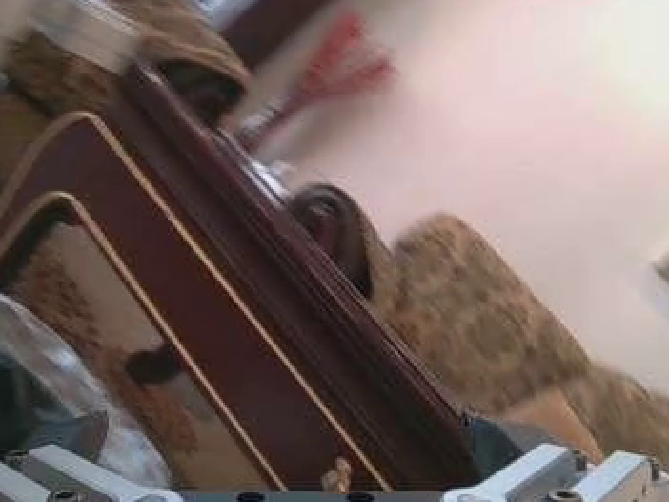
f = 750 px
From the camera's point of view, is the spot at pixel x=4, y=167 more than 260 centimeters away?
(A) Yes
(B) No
B
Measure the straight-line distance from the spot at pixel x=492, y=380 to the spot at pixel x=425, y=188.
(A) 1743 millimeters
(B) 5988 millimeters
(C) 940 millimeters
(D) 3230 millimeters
C
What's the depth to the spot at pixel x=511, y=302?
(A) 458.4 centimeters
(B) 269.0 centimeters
B
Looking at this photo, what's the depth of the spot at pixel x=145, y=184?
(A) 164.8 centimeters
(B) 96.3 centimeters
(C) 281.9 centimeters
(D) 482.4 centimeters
B
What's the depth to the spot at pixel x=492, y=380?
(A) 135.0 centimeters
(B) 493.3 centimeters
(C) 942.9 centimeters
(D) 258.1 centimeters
D
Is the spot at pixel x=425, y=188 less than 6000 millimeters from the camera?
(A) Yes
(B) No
A
